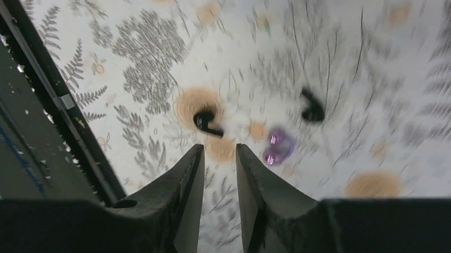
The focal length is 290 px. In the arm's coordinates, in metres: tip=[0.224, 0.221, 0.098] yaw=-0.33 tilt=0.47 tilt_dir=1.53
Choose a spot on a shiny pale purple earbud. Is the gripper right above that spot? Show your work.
Shiny pale purple earbud: at (278, 151)
Where the gripper would land: (238, 88)
Gap right in the picture ≈ 0.037 m
Gap up in the picture ≈ -0.057 m
Picture right, in the arm's axes = (cos(yaw), sin(yaw)) = (cos(-0.33), sin(-0.33)) = (0.946, -0.324)
Picture up, in the arm's axes = (-sin(yaw), cos(yaw)) = (0.324, 0.946)
Move = gap right * picture right + gap up * picture up = 0.037 * (0.946, -0.324) + (-0.057) * (0.324, 0.946) = (0.017, -0.066) m
Target = tip + move = (0.224, 0.221) + (0.017, -0.066) = (0.241, 0.155) m
Distance to move = sqrt(0.017^2 + (-0.066)^2) = 0.068 m
Lined up (within 0.02 m)? 0.068 >= 0.02, so no
